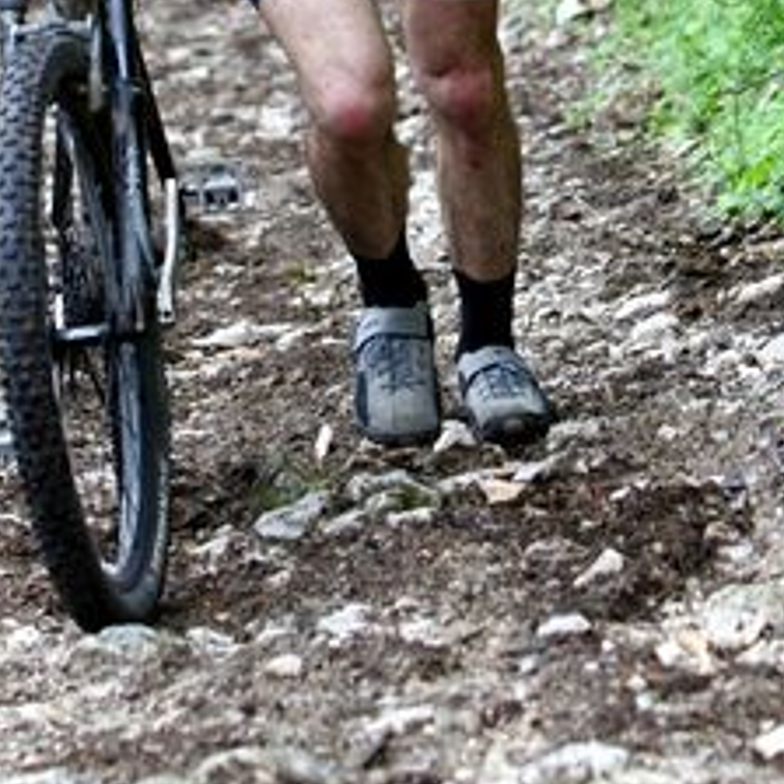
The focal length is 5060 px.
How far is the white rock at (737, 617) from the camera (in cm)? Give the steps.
Edge pixels: (701, 622), (773, 622)
Physical span ≈ 11.9 cm
Apparent span = 773 - 701 = 72 px
Distance = focal length · physical span / apparent span = 5060 · 11.9 / 72 = 836.3 cm
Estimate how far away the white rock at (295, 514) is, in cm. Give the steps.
Edge pixels: (255, 532), (328, 500)
Physical span ≈ 15.5 cm
Apparent span = √((328 - 255)² + (532 - 500)²) = 80 px
Distance = focal length · physical span / apparent span = 5060 · 15.5 / 80 = 980.4 cm
